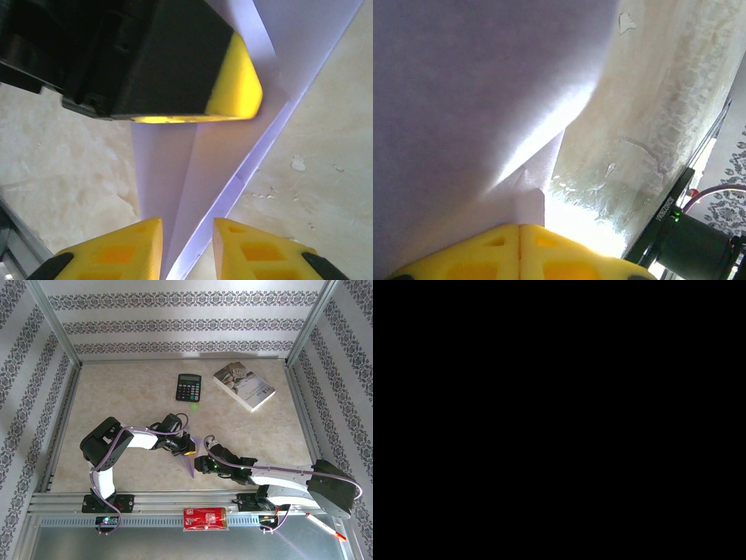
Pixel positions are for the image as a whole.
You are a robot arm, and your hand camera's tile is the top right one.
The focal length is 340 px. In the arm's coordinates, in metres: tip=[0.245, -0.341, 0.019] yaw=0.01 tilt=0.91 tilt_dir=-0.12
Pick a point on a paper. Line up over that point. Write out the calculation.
Paper: at (472, 65)
Going straight down, the gripper lands at: (506, 231)
Offset right in the image ≈ -0.009 m
Offset up in the image ≈ 0.055 m
Image right, in the arm's axes = (cos(yaw), sin(yaw)) = (cos(0.01), sin(0.01)) = (1.000, 0.010)
Image up, in the arm's axes = (-sin(yaw), cos(yaw)) = (-0.010, 1.000)
Move = offset right × image right + offset up × image up = -0.009 × (1.000, 0.010) + 0.055 × (-0.010, 1.000) = (-0.010, 0.055) m
Goal = tip + move = (0.245, -0.341) + (-0.010, 0.055) = (0.235, -0.286) m
Length of the move = √((-0.010)² + 0.055²) = 0.056 m
Lined up before the move (within 0.02 m)? 0.056 ≥ 0.02, so no
